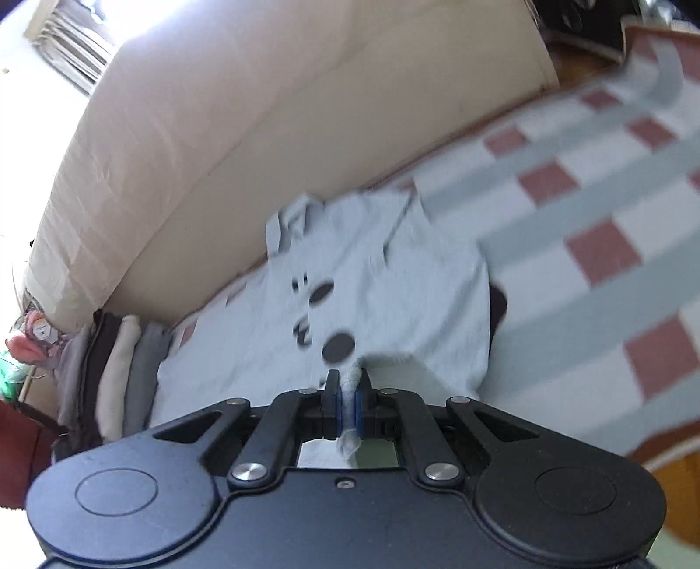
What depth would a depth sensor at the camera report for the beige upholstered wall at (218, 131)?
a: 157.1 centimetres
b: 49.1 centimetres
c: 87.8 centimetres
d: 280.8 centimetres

b: 49.1 centimetres

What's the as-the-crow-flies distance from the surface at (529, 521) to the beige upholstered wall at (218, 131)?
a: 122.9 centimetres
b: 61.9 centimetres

b: 61.9 centimetres

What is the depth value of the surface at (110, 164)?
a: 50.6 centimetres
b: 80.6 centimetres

a: 50.6 centimetres

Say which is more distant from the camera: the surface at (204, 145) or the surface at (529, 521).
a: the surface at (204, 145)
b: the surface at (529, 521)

a: the surface at (204, 145)

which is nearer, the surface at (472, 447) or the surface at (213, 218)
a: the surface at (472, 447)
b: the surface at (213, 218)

a: the surface at (472, 447)

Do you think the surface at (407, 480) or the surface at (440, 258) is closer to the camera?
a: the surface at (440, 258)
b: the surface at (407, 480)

b: the surface at (407, 480)

